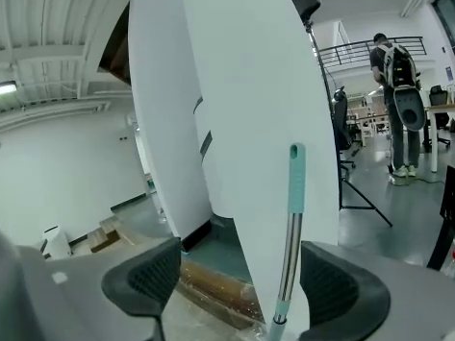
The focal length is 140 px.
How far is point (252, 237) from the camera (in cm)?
29.6
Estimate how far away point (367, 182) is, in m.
1.366
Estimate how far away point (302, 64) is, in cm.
15.5
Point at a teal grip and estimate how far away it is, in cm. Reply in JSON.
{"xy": [298, 151], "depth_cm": 19.1}
